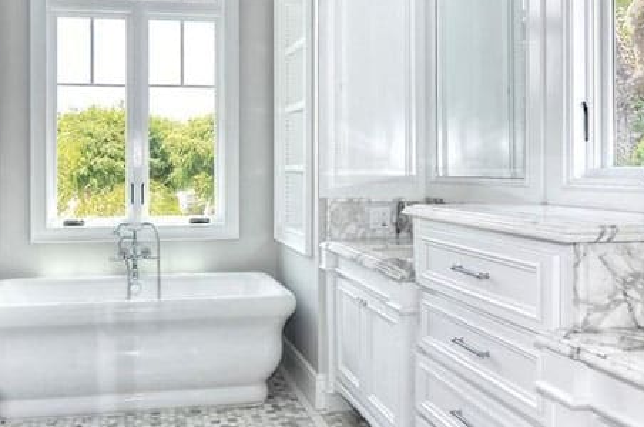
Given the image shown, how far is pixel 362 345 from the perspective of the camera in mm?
2779

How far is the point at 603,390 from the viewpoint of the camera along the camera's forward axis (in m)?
1.40

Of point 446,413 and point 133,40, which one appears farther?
point 133,40

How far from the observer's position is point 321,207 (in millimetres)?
3166

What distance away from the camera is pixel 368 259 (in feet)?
8.59

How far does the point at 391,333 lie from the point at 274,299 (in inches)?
35.6

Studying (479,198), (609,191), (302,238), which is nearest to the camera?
(609,191)

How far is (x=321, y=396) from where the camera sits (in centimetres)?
328

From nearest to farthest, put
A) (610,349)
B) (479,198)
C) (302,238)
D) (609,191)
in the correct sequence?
(610,349) → (609,191) → (479,198) → (302,238)

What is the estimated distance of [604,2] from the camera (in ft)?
6.91

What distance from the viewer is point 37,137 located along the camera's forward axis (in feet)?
12.0

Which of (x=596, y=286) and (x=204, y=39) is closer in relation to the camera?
(x=596, y=286)

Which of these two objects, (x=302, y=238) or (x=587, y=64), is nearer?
(x=587, y=64)

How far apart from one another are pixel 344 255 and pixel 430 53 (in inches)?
40.8

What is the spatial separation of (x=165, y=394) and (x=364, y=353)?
1091 mm

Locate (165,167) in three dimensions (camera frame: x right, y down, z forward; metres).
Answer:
(-0.95, -0.28, 3.94)

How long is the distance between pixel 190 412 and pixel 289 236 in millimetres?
1062

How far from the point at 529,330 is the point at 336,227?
158cm

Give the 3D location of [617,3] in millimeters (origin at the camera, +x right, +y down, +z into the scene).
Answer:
(895, -645, 2066)

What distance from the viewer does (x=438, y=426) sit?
7.05 feet

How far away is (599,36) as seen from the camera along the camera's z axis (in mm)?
2130

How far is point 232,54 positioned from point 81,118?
3.22 feet

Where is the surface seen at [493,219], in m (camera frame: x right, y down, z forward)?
(0.44, 0.01, 1.78)
